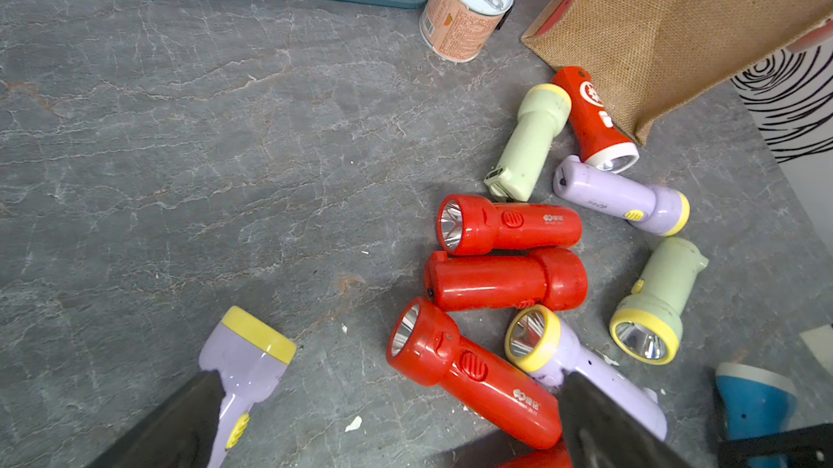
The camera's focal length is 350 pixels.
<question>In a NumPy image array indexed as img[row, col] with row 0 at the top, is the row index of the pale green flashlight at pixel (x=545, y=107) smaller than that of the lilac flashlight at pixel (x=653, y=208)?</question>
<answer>yes</answer>
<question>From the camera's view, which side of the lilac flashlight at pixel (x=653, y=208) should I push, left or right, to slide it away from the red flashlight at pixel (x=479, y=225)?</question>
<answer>left</answer>
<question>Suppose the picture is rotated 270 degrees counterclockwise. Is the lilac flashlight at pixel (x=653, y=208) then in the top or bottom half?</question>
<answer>bottom</answer>
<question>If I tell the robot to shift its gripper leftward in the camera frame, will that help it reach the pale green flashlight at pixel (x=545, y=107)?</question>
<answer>no</answer>
